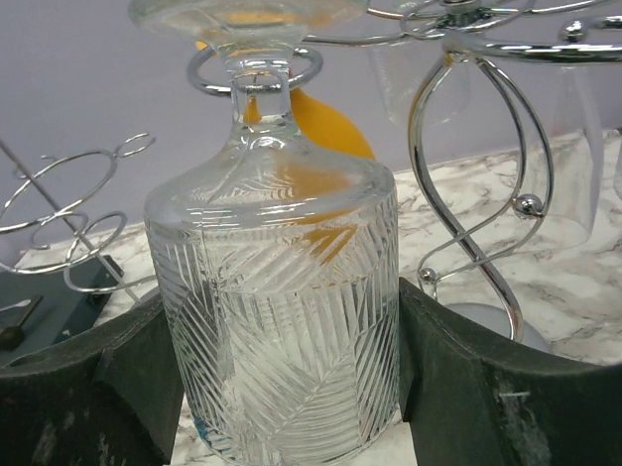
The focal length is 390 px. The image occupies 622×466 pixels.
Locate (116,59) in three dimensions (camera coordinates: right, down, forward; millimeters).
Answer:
(-290, -258, 577)

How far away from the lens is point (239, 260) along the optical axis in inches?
3.13

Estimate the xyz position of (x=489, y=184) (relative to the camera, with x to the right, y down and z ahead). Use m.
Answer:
(0.265, -0.071, 0.573)

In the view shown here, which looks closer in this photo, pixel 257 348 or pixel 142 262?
pixel 257 348

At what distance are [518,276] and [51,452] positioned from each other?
46.8cm

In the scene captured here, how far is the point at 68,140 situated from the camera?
0.670 meters

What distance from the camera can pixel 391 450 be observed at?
0.339 m

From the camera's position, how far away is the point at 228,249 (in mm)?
79

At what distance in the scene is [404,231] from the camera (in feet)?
1.795

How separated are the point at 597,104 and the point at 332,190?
0.679 metres

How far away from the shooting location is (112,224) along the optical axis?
2.590 feet

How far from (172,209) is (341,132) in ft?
0.622

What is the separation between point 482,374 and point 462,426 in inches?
0.70

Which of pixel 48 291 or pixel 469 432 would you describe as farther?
pixel 48 291

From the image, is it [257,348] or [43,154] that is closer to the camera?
[257,348]

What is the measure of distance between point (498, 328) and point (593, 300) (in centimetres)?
10.1

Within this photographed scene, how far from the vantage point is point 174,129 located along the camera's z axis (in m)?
0.647

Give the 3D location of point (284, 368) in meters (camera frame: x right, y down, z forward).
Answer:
(-0.006, 0.030, 0.086)

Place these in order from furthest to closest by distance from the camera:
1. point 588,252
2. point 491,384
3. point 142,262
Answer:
point 142,262
point 588,252
point 491,384

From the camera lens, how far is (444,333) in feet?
0.298

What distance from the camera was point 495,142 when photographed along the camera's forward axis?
627 millimetres

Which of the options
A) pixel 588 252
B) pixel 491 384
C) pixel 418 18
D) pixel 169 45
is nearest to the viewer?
pixel 491 384

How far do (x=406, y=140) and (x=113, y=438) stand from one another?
0.619m
